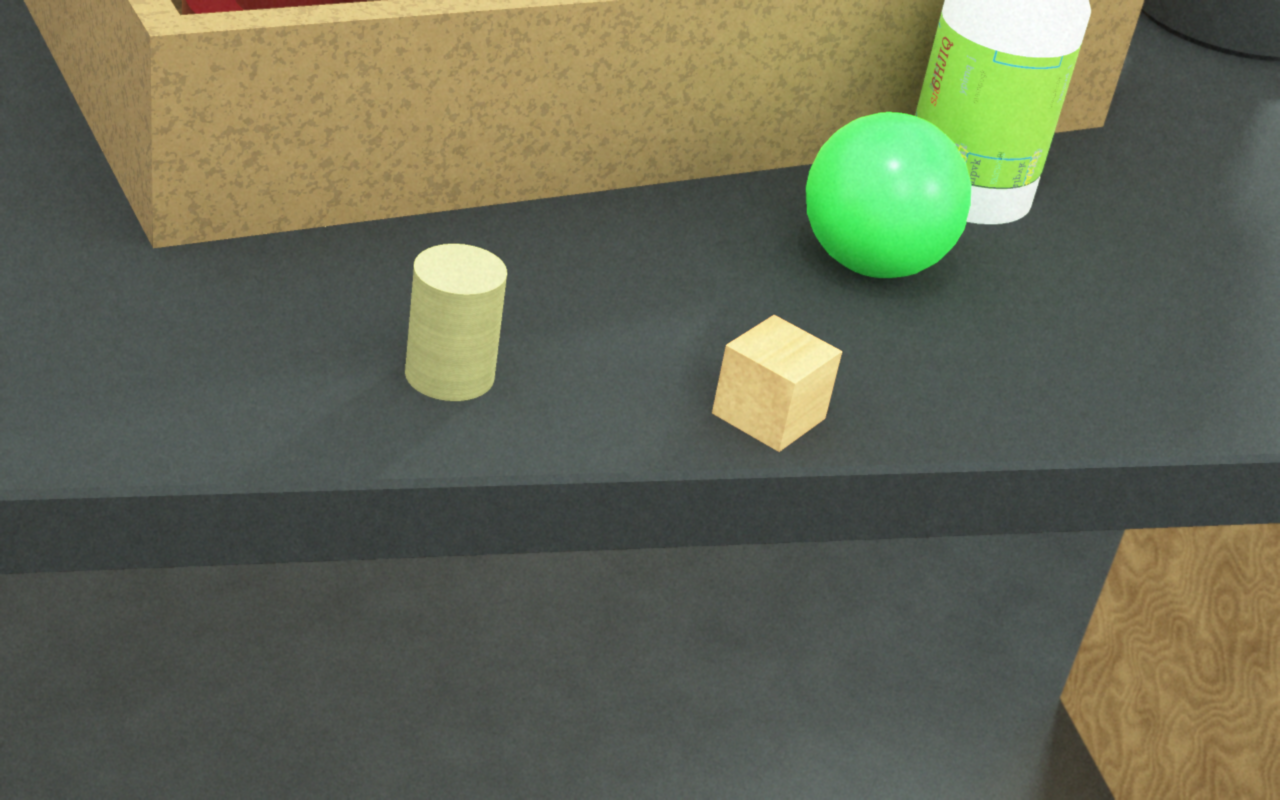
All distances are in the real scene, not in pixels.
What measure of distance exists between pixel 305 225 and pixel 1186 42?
454 mm

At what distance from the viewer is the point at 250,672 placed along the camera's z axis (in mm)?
1490

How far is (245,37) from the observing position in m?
0.569

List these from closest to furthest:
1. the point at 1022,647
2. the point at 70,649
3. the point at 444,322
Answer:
the point at 444,322
the point at 70,649
the point at 1022,647

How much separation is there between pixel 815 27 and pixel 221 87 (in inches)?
8.67

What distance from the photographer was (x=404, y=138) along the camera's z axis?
617mm

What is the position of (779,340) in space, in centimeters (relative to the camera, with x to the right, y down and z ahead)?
(4.2, -1.8, 56.0)

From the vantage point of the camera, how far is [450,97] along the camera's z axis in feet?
2.022

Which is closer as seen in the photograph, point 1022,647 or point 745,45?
point 745,45

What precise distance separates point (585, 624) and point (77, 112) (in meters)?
0.990

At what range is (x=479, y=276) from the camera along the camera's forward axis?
0.541 metres

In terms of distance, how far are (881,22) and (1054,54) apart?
0.067 meters

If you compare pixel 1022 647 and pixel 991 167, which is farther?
pixel 1022 647

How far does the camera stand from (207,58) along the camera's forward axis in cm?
56.7

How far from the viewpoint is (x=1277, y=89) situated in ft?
2.732

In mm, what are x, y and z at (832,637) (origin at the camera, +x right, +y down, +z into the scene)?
(170, 209, 1625)

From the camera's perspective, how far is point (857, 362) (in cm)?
60.3
